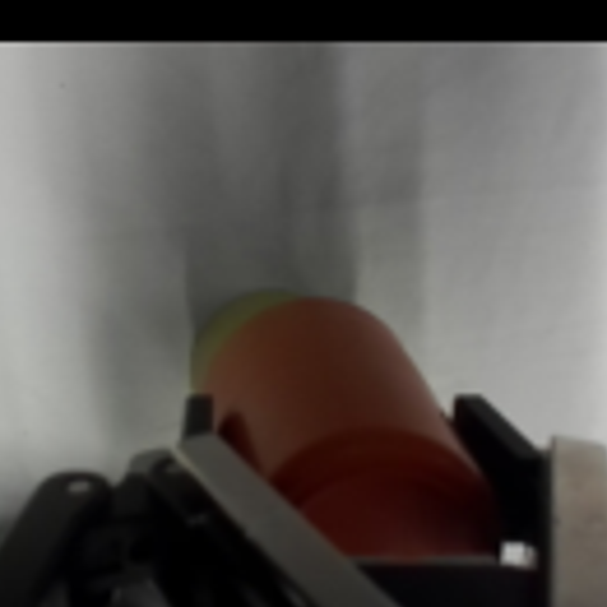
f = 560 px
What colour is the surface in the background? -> The surface is a pale greyish white.
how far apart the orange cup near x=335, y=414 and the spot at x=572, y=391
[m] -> around 0.217 meters
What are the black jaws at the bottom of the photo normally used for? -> Gripping and holding objects.
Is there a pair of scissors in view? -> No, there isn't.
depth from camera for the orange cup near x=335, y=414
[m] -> around 0.119 meters
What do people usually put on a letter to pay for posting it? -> A postage stamp.
